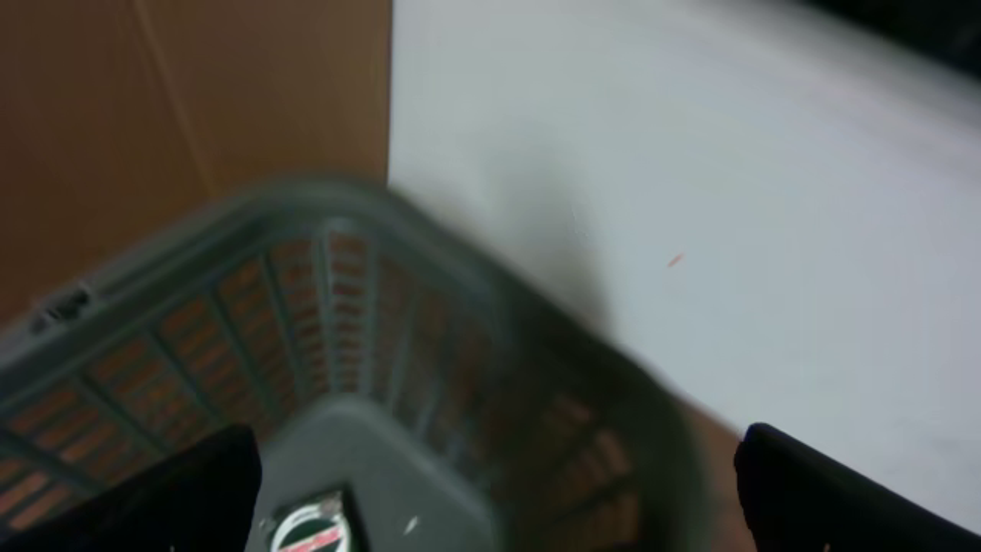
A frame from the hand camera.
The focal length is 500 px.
* **the grey slotted basket at [304, 319] forward offset from the fingertips along the tool axis:** 23cm
* **the grey slotted basket at [304, 319] left-right relation to gripper:** left
